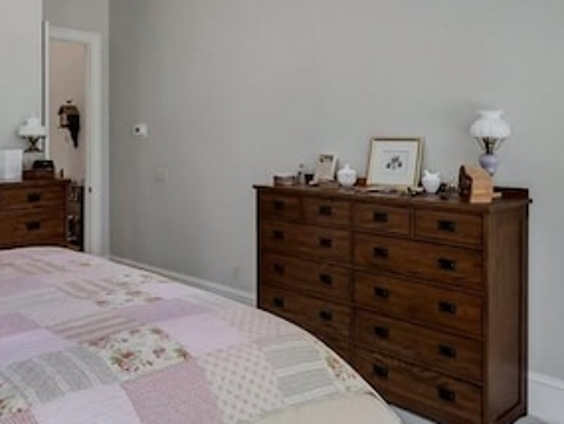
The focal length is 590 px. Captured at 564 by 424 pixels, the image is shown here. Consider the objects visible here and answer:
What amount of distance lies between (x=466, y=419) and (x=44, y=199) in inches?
112

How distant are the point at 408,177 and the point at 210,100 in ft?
6.31

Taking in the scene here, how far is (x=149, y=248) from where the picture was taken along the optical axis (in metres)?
5.30

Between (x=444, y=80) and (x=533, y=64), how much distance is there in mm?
476

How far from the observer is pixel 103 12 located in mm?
5420

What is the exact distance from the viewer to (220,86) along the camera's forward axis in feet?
14.7

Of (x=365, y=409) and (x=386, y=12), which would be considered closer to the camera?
(x=365, y=409)

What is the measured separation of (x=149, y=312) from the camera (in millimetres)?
1644

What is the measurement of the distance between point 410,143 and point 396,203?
21.3 inches

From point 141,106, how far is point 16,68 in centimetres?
128

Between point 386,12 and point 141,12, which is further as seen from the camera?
point 141,12

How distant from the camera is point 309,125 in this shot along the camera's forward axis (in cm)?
391

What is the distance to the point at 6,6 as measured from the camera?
157 inches

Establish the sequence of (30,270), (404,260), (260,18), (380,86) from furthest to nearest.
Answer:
1. (260,18)
2. (380,86)
3. (404,260)
4. (30,270)

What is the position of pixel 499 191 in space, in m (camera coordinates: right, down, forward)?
(1.08, -0.12, 2.98)

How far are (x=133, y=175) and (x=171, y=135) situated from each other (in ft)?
2.22

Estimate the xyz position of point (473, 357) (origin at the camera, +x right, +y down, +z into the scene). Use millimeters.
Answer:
(849, 631, 2738)

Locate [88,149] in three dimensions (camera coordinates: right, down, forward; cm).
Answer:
(-188, -62, 560)

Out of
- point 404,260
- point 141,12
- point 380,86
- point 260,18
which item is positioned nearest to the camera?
point 404,260

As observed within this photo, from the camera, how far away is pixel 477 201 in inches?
107

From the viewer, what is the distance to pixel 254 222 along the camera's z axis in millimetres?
4363

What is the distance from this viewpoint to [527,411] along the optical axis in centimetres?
303

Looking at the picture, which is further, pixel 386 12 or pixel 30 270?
pixel 386 12
